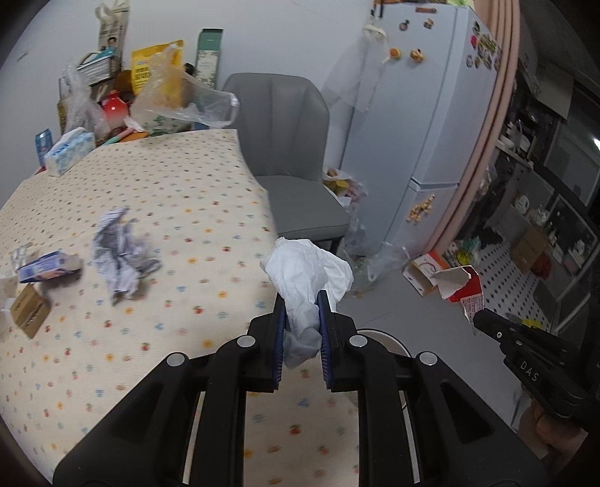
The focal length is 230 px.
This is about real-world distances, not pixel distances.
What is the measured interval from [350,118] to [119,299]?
1277mm

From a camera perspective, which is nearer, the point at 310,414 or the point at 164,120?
the point at 310,414

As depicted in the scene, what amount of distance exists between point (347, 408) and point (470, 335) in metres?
1.346

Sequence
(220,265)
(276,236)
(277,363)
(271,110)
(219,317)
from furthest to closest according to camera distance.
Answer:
(271,110), (276,236), (220,265), (219,317), (277,363)

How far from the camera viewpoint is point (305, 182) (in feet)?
3.214

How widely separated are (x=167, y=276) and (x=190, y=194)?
143 mm

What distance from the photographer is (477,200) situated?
1.135 meters

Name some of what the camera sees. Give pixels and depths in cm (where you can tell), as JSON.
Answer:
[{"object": "fridge", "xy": [424, 123], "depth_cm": 74.2}, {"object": "dotted tablecloth", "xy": [168, 194], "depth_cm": 28.4}, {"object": "crumpled newspaper ball", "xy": [120, 250], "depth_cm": 15.0}, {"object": "tissue box", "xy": [69, 150]}, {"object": "blue wrapper", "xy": [47, 266]}, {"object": "crumpled white tissue", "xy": [305, 273], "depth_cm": 11.8}]

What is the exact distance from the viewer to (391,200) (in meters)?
1.018

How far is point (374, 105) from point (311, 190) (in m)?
0.542

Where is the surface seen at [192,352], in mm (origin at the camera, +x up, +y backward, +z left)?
(-83, -144, 80)

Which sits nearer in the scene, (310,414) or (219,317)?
(310,414)

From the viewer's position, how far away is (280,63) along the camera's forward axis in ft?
2.633

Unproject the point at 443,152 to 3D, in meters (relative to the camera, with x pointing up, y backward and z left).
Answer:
(0.370, -0.780, -0.603)

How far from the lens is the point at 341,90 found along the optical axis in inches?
37.66

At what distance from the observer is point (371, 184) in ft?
3.658

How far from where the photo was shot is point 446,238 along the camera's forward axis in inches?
48.34

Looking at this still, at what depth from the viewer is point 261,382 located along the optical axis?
0.201 ft
